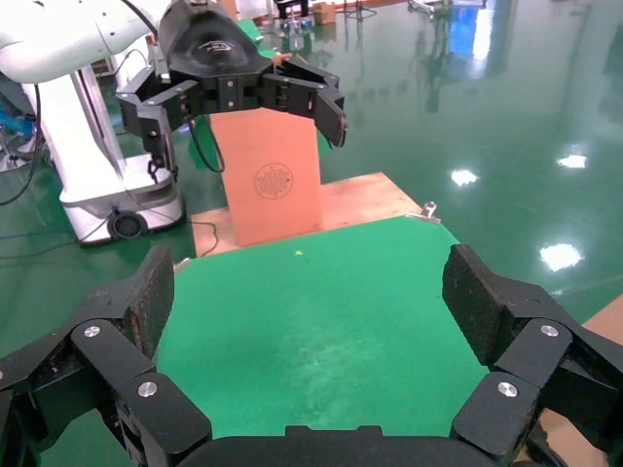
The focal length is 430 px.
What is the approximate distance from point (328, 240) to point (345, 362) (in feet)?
0.91

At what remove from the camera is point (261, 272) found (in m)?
0.71

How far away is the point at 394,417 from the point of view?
0.50 meters

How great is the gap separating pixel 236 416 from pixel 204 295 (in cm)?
22.4

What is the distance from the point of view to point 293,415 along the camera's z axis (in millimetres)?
497

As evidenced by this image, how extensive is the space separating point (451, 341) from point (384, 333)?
9.2 cm

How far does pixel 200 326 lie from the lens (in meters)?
0.61

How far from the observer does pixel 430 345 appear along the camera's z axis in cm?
58.9

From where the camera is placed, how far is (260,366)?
55.5 cm

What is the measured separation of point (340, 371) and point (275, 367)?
84mm

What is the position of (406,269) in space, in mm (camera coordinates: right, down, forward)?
(157, 61, 721)

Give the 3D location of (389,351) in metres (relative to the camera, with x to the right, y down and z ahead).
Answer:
(0.105, 0.160, 0.580)

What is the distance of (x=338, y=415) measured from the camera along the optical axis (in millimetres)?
501

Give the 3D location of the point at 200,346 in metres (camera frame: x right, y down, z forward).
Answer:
(-0.156, 0.158, 0.581)

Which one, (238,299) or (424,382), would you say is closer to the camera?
(424,382)

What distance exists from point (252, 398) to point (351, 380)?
0.13 meters

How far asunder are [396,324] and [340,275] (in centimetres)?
13.2

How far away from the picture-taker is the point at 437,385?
0.54 m

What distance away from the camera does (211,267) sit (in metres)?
0.72
